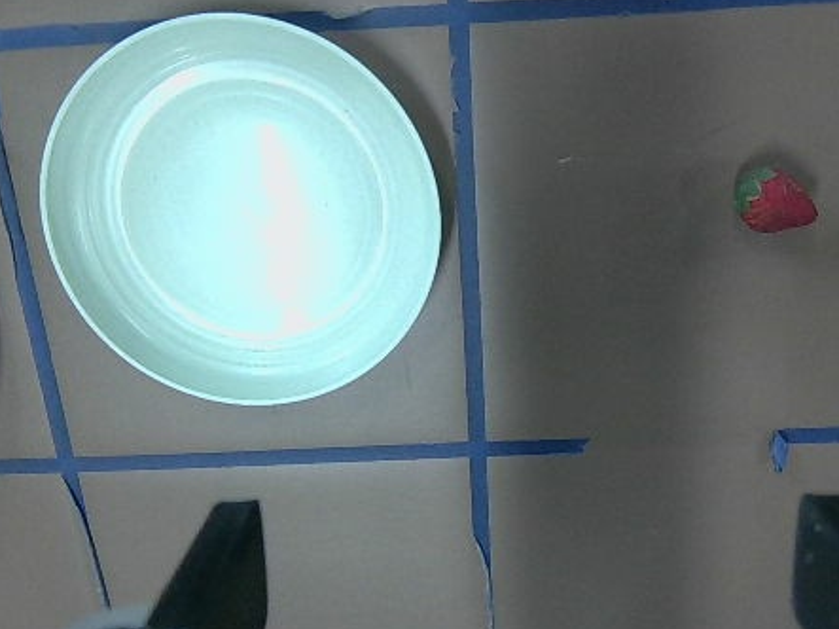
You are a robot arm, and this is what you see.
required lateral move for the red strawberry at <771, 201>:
right
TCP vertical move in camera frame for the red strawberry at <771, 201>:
up
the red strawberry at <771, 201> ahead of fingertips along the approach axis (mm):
281
